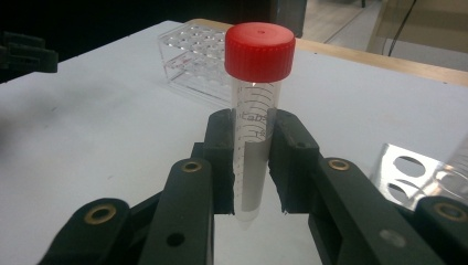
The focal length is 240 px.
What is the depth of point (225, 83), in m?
0.32
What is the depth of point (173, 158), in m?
0.27
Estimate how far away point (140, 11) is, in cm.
100.1
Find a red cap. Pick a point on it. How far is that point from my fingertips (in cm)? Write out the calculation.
Where the fingertips would meet: at (252, 146), depth: about 11.2 cm
Red cap: at (261, 42), depth: about 6.4 cm
Forward = object depth - fingertip depth = 6.4 - 11.2 = -4.8 cm
Right of the fingertips: about -0.2 cm
Down from the fingertips: about -3.1 cm
Distance = sqrt(forward^2 + right^2 + down^2) = sqrt((-4.8)^2 + (-0.2)^2 + (-3.1)^2) = 5.7 cm
